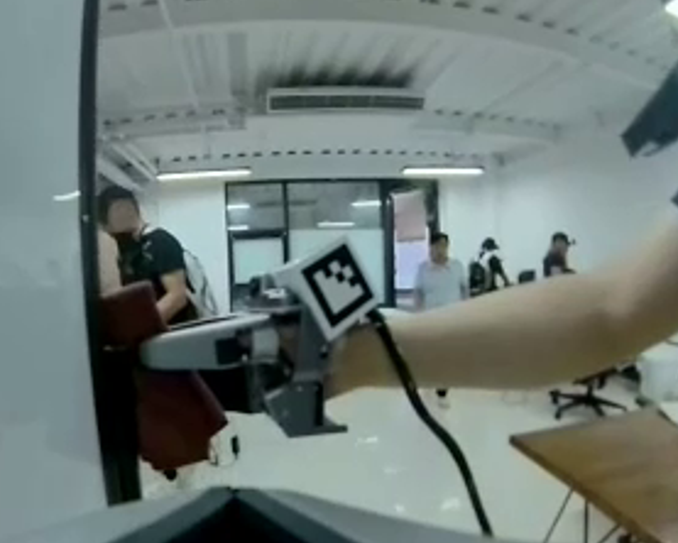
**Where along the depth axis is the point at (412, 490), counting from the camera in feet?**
Roughly 6.4 ft from the viewpoint.

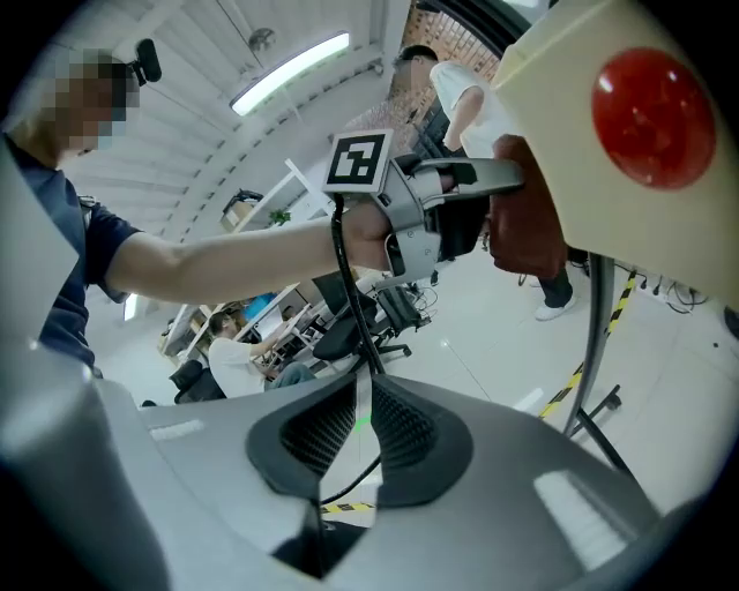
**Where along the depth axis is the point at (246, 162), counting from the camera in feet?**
Roughly 5.9 ft from the viewpoint.

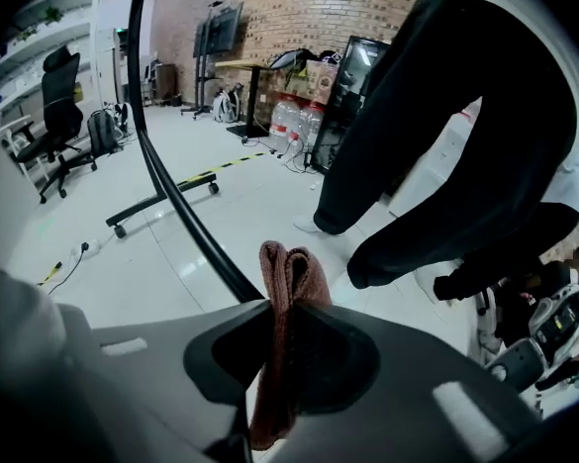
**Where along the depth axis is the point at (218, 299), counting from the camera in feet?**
Roughly 1.4 ft from the viewpoint.

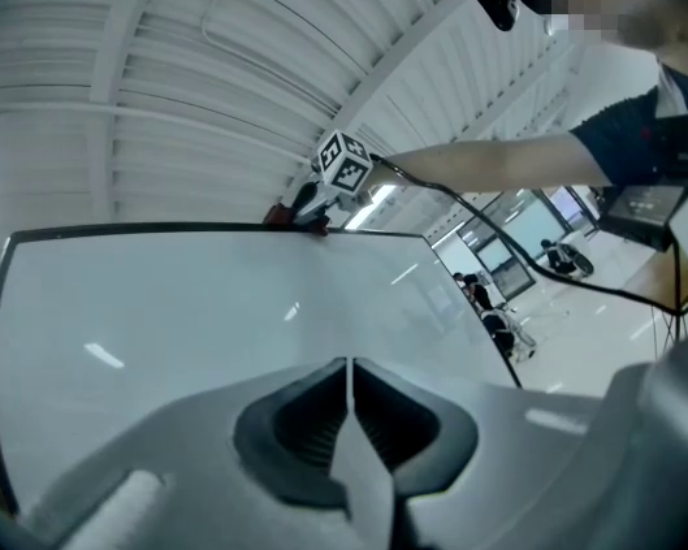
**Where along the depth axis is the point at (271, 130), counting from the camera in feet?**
Roughly 3.7 ft from the viewpoint.

